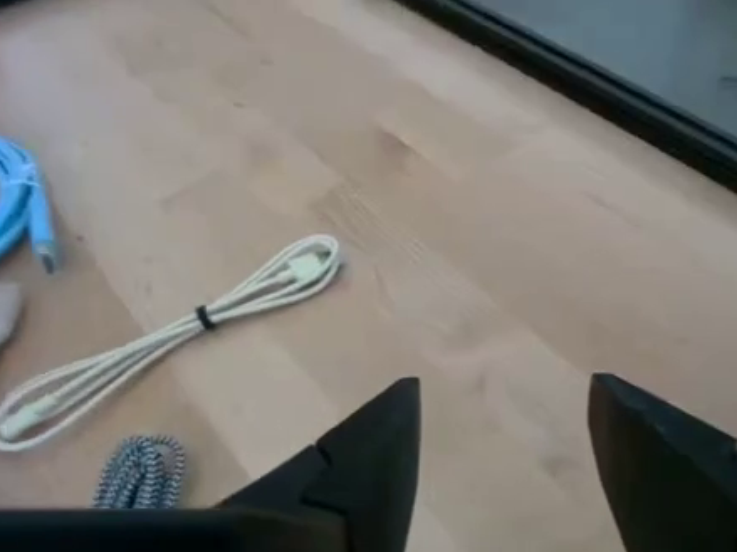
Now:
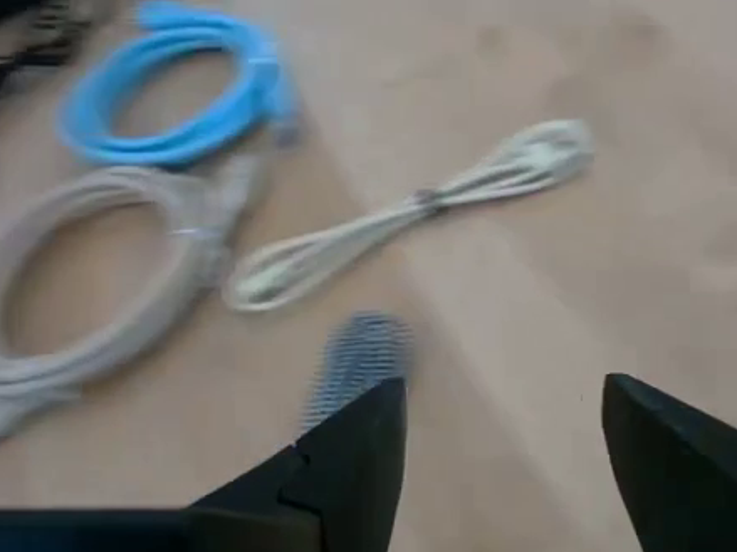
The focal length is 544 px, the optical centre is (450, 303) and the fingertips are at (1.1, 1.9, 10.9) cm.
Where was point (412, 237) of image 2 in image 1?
[184, 355]
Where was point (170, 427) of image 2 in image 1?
out of view
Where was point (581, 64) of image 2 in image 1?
[341, 177]
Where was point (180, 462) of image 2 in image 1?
out of view
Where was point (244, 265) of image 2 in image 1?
[7, 400]
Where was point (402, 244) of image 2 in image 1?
[173, 363]
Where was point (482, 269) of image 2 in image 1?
[254, 379]
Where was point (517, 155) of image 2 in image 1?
[283, 268]
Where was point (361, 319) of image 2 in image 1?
[134, 444]
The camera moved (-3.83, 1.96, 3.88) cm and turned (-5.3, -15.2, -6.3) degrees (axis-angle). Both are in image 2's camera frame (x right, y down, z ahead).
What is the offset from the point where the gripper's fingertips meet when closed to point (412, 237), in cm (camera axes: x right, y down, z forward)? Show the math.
Match in image 1: (184, 355)
Lens distortion: small
Without the rotation = (184, 355) rotated by (5.3, 15.2, 6.3) degrees = (345, 283)
Disparity in x = 345 - 412 = -67 px
Pixels from centre = 345 - 450 = -105 px
Depth = (focal length × move right - pixels from centre × move ahead) / disparity = (544 × (-3.83) - (-105) × 3.88) / (-67) = (-2083.52 - (-407.4)) / (-67) = -1676.12 / (-67) = 25.0 cm
Right of the camera = (x - centre x) × depth / focal length = (412 - 450) × 25.0 / 544 = -1.7 cm
Down from the camera = (y - centre y) × depth / focal length = (237 - 303) × 25.0 / 544 = -3.0 cm
From the fingertips = (right, down, depth) - fingertips = (-1.7, -3.0, 25.0) - (1.1, 1.9, 10.9) = (-2.8, -4.9, 14.1) cm
Would closing now pinch that exact spot? no
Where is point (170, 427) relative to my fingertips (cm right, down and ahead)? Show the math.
Match in image 1: out of view, so can't triangulate
Depth by eye ≈ 22.4 cm
Right of the camera = (x - centre x) × depth / focal length = (170 - 450) × 22.4 / 544 = -11.5 cm
Down from the camera = (y - centre y) × depth / focal length = (427 - 303) × 22.4 / 544 = 5.1 cm
From the fingertips = (right, down, depth) - fingertips = (-11.5, 5.1, 22.4) - (1.1, 1.9, 10.9) = (-12.6, 3.2, 11.5) cm
Would closing now pinch that exact spot? no
